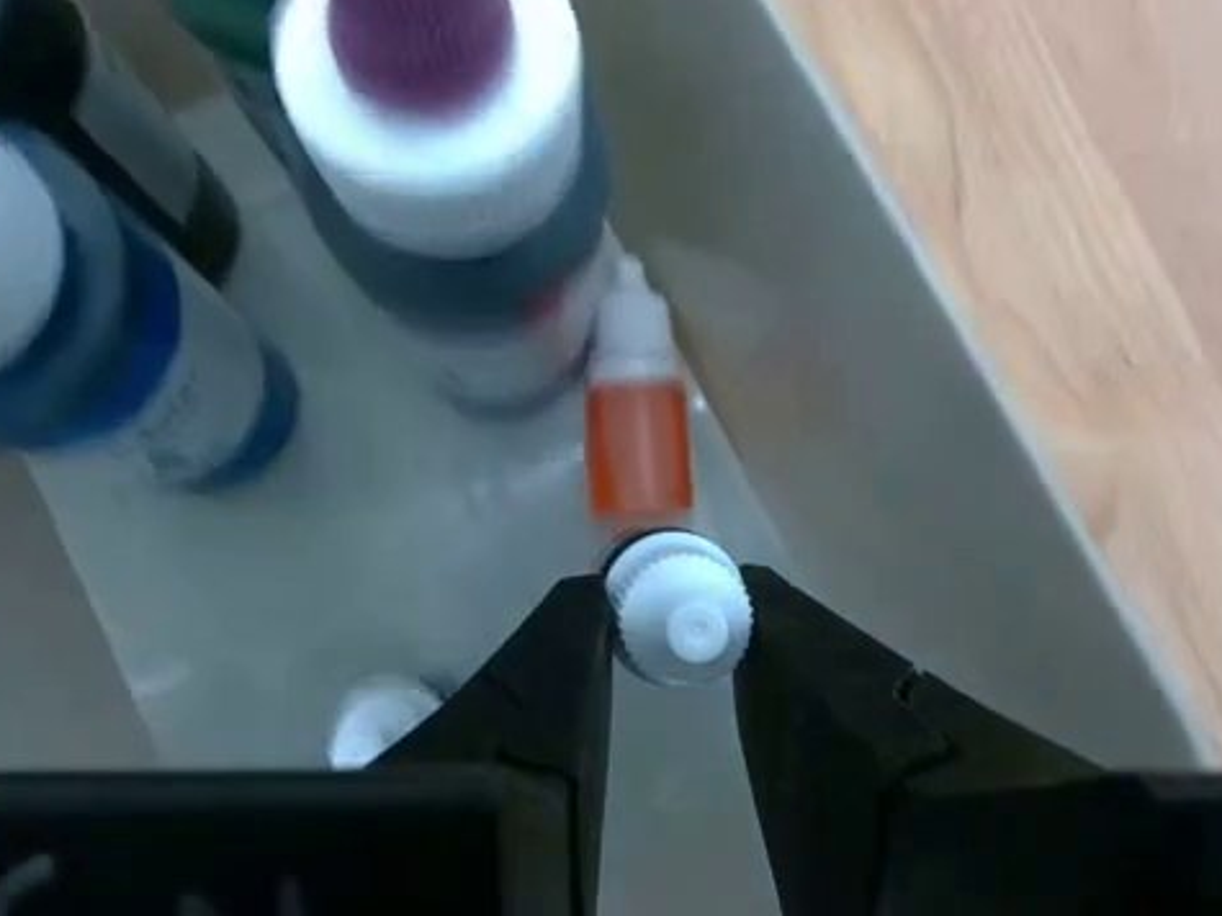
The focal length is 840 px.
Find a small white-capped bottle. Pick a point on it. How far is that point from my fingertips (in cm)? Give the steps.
Where the fingertips would meet: pixel (668, 599), depth ≈ 10.9 cm
Small white-capped bottle: pixel (677, 611), depth ≈ 8.5 cm
Forward = object depth - fingertip depth = 8.5 - 10.9 = -2.4 cm
Right of the fingertips ≈ -0.1 cm
Down from the fingertips ≈ -0.3 cm
Total distance = sqrt(forward^2 + right^2 + down^2) = sqrt((-2.4)^2 + (-0.1)^2 + (-0.3)^2) = 2.4 cm
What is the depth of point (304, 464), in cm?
16.4
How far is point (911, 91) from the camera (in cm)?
18.3
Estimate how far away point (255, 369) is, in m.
0.141
